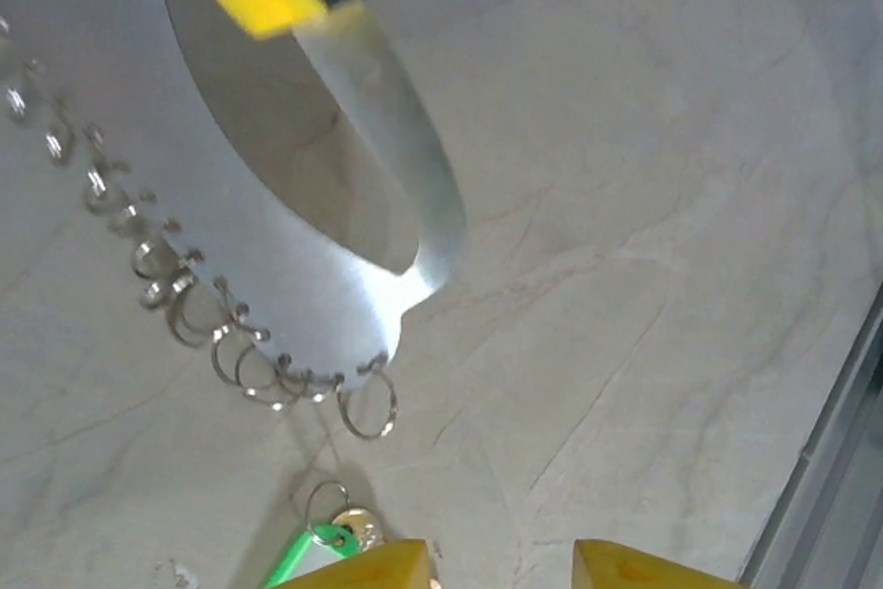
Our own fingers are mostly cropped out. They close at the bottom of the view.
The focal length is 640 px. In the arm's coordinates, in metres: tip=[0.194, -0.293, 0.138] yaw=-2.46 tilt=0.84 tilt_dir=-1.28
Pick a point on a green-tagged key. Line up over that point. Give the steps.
Green-tagged key: at (345, 536)
Going straight down, the gripper lands at: (349, 553)
Error right in the picture ≈ -0.002 m
Error up in the picture ≈ 0.004 m
Picture right, in the arm's axes = (cos(yaw), sin(yaw)) = (cos(-2.46), sin(-2.46)) = (-0.777, -0.630)
Picture up, in the arm's axes = (-sin(yaw), cos(yaw)) = (0.630, -0.777)
Move = error right · picture right + error up · picture up = -0.002 · (-0.777, -0.630) + 0.004 · (0.630, -0.777) = (0.004, -0.002) m
New position = tip + move = (0.194, -0.293) + (0.004, -0.002) = (0.198, -0.295) m
Distance to move = √(0.004² + (-0.002)²) = 0.004 m
Lined up before moving (within 0.02 m)? 0.004 < 0.02, so yes
